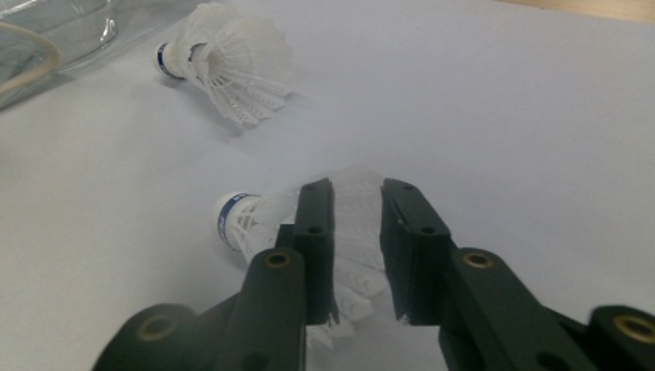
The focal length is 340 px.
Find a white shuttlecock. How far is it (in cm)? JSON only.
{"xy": [232, 76], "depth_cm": 23.5}
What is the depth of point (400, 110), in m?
0.216
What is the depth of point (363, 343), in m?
0.131
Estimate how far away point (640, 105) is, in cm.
20.0
